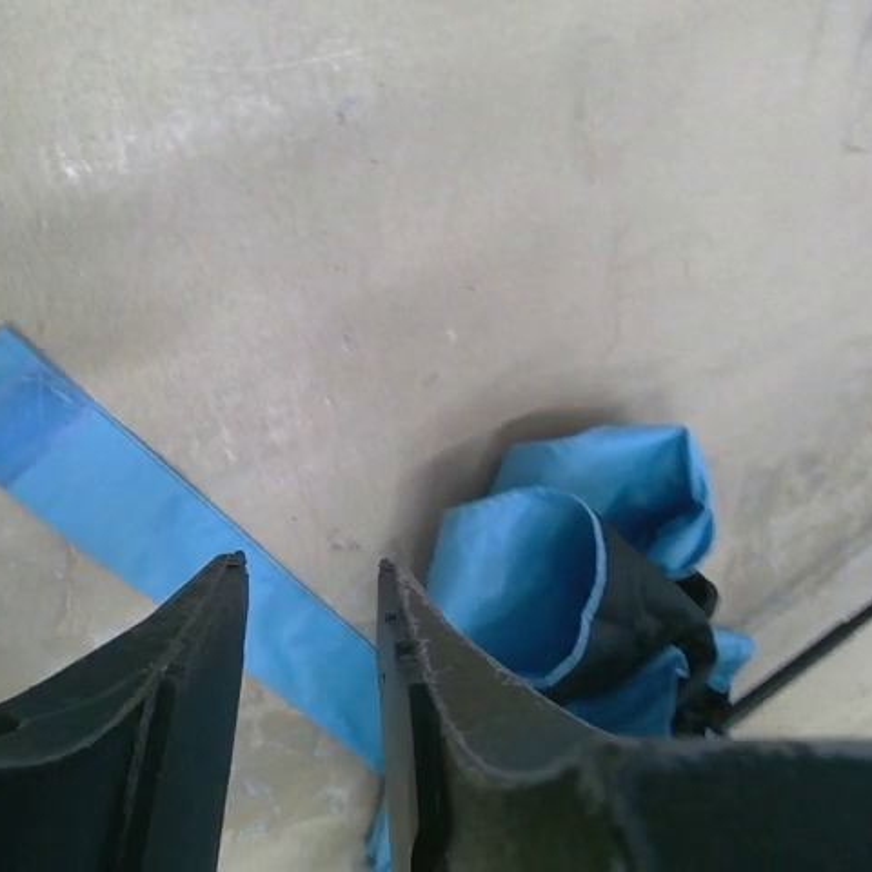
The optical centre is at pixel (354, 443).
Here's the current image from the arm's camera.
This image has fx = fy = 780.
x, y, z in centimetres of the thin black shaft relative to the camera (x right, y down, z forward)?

(22.0, 8.8, 35.2)

